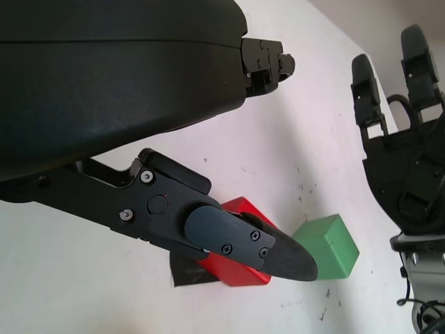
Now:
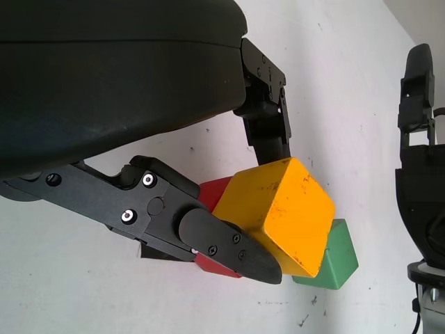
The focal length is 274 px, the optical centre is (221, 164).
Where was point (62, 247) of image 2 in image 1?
[105, 291]
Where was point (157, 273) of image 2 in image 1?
[191, 297]
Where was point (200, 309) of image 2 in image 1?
[234, 322]
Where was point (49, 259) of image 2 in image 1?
[97, 305]
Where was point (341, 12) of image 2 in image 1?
[292, 32]
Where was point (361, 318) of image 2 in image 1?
[371, 300]
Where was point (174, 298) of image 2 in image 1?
[210, 317]
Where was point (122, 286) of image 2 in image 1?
[163, 316]
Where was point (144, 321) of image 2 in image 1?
out of view
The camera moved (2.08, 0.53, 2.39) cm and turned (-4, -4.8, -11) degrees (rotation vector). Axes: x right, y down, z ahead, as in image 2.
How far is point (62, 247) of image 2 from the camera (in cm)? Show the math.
Same point in image 1: (105, 291)
Lens distortion: small
Corrected for the turn = (105, 291) rotated by (4, 4.8, 11) degrees = (115, 244)
Parallax in x = 115 - 62 = 53 px
Pixels from centre = 115 - 221 = -106 px
Depth = (focal length · move right - pixels from centre · move ahead) / parallax = (274 · 2.08 - (-106) · 2.39) / 53 = (569.92 - (-253.34)) / 53 = 823.26 / 53 = 15.5 cm
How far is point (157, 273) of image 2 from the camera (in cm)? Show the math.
Same point in image 1: (191, 297)
Lens distortion: small
Corrected for the turn = (191, 297) rotated by (4, 4.8, 11) degrees = (192, 268)
Parallax in x = 192 - 157 = 35 px
Pixels from centre = 192 - 221 = -29 px
Depth = (focal length · move right - pixels from centre · move ahead) / parallax = (274 · 2.08 - (-29) · 2.39) / 35 = (569.92 - (-69.31)) / 35 = 639.23 / 35 = 18.3 cm
